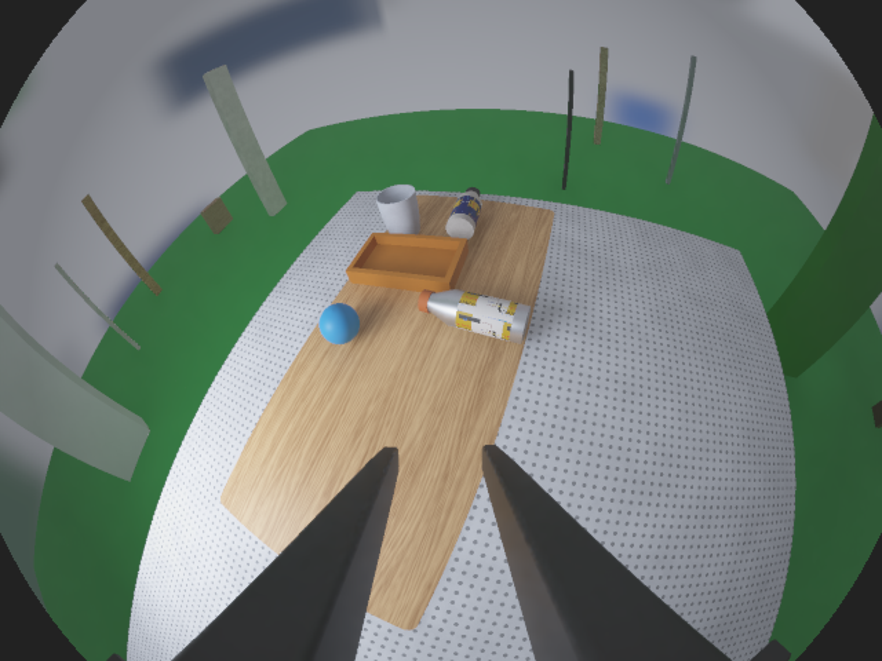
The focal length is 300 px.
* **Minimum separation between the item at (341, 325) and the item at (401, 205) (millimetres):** 179
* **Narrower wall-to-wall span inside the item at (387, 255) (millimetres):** 82
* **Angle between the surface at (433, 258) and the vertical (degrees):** 90
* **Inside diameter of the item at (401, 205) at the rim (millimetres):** 65
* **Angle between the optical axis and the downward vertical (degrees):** 36
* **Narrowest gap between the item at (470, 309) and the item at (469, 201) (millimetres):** 143
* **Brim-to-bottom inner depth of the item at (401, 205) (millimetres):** 81
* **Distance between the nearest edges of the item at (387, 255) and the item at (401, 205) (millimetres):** 10
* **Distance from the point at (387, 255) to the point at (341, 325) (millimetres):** 178
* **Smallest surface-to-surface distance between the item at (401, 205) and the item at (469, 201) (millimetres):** 55
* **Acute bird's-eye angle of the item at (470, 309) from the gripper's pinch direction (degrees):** 24
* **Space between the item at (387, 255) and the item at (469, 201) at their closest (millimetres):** 26
